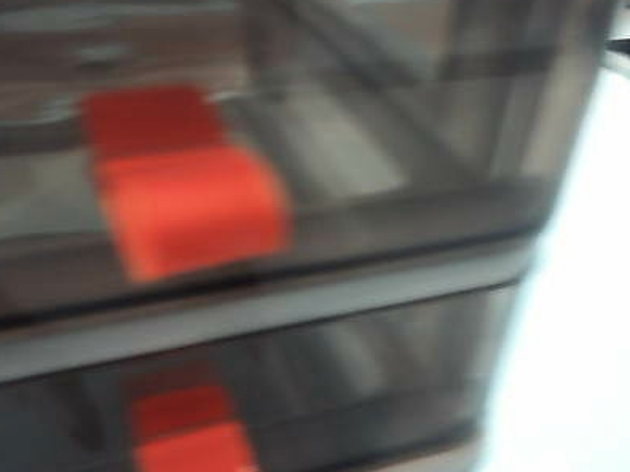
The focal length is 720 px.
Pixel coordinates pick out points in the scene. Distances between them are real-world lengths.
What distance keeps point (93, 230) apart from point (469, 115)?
0.178 ft

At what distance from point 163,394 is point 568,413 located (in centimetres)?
15.2

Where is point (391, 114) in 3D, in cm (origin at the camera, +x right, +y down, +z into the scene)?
(1.1, -1.7, 10.0)

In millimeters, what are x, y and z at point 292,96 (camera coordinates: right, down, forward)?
(-3, -18, 94)

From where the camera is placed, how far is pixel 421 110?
10.1 cm

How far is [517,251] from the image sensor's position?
119 mm

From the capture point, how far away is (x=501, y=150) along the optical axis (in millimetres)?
109

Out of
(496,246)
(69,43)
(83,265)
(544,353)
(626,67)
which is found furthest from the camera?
(626,67)

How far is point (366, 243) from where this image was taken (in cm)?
11.0

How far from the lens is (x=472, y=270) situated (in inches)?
4.66

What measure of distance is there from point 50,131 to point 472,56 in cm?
5.5

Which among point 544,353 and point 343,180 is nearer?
point 343,180

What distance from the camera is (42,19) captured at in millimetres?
71

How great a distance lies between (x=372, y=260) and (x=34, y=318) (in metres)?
0.050

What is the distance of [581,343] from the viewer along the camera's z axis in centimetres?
25.2

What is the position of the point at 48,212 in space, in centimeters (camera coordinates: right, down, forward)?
(-3.3, -0.3, 9.1)

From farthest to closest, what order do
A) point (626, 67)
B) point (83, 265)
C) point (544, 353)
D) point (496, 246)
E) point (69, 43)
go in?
point (626, 67), point (544, 353), point (496, 246), point (83, 265), point (69, 43)

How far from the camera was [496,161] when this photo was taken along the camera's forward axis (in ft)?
0.360

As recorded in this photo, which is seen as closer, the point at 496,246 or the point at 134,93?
the point at 134,93

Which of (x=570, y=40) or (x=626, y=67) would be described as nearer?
(x=570, y=40)

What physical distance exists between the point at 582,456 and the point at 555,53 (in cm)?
14.8

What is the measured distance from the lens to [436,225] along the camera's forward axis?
4.41 inches

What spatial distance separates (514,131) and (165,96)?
0.051m
